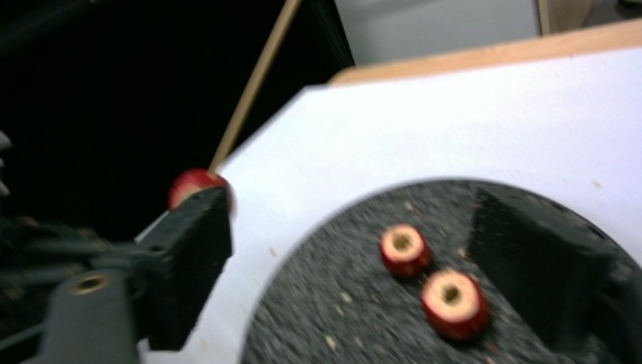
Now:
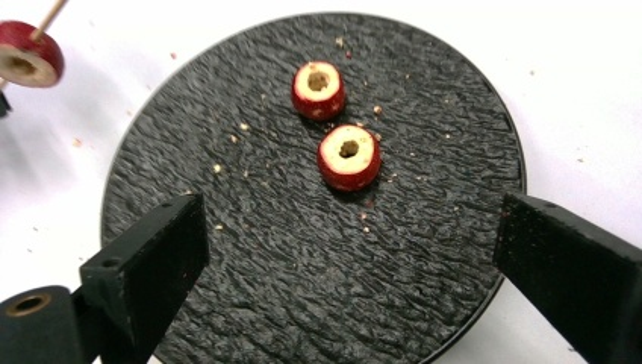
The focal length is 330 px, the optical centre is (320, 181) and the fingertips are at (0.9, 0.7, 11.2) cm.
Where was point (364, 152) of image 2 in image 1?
[466, 293]
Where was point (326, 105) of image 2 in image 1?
[416, 261]
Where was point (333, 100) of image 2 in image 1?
[421, 255]
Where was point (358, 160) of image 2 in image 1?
[463, 302]
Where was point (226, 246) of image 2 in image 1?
out of view
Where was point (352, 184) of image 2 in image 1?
[467, 329]
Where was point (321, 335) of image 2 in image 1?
out of view
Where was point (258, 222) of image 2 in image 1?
out of view
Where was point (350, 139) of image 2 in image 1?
[447, 283]
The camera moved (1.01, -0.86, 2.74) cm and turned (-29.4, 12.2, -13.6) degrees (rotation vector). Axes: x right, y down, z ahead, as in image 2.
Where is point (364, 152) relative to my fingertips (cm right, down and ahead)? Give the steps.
Same point in image 1: (466, 293)
Lens distortion: small, but the point shifts too little to triangulate reliably
Depth ≈ 15.3 cm
Right of the camera = (x - centre x) * depth / focal length = (364 - 320) * 15.3 / 330 = 2.0 cm
Down from the camera = (y - centre y) * depth / focal length = (152 - 181) * 15.3 / 330 = -1.3 cm
From the fingertips = (right, down, depth) - fingertips = (2.0, -1.3, 15.3) - (0.9, 0.7, 11.2) = (1.1, -2.0, 4.1) cm
Between the fingers? no
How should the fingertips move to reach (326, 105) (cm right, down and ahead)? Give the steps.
Same point in image 1: (416, 261)
Lens distortion: small
With the camera's turn undone = (416, 261) rotated by (29.4, -12.2, 13.6) degrees = (342, 101)
Disparity in x = 342 - 326 = 16 px
Pixels from centre = 342 - 320 = 22 px
Depth = (focal length * move right - pixels from centre * move ahead) / disparity = (330 * 1.01 - 22 * 2.74) / 16 = (333.3 - 60.28) / 16 = 273.02 / 16 = 17.1 cm
Right of the camera = (x - centre x) * depth / focal length = (326 - 320) * 17.1 / 330 = 0.3 cm
Down from the camera = (y - centre y) * depth / focal length = (105 - 181) * 17.1 / 330 = -3.9 cm
From the fingertips = (right, down, depth) - fingertips = (0.3, -3.9, 17.1) - (0.9, 0.7, 11.2) = (-0.6, -4.6, 5.9) cm
Between the fingers? no
